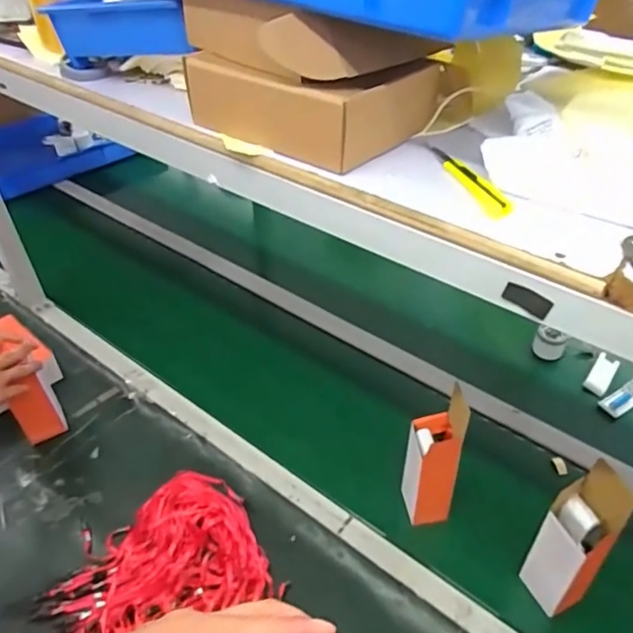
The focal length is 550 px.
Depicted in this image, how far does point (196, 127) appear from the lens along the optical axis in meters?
0.604

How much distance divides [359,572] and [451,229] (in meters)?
0.540

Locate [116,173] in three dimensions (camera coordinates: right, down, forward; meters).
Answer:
(-0.639, -0.459, 1.798)

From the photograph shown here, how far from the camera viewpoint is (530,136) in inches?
18.99

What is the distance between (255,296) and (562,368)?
678mm

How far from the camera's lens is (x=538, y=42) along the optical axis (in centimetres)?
74.4

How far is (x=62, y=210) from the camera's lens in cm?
165.4

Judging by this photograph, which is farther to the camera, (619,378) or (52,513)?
(619,378)

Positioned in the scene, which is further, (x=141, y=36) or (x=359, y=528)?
(x=359, y=528)

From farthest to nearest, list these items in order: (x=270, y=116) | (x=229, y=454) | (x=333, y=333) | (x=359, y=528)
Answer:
(x=333, y=333), (x=229, y=454), (x=359, y=528), (x=270, y=116)

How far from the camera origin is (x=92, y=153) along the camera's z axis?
1.715 m

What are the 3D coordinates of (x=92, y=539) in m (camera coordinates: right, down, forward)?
(-0.326, 0.325, 0.828)

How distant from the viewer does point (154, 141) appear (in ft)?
2.170

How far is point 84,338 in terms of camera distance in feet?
3.894

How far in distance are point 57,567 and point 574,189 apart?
32.09 inches

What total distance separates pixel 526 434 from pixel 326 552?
39.3 centimetres

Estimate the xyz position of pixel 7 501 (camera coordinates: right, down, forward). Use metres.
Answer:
(-0.473, 0.283, 0.879)

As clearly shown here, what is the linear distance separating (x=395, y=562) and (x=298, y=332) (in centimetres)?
54.6

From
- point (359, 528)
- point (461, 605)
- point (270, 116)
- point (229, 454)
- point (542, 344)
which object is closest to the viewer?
point (270, 116)

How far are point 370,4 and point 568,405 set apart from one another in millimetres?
857

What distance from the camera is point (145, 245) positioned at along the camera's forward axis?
1.511 meters

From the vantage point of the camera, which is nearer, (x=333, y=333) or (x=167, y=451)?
(x=167, y=451)

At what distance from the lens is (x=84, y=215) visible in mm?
1636
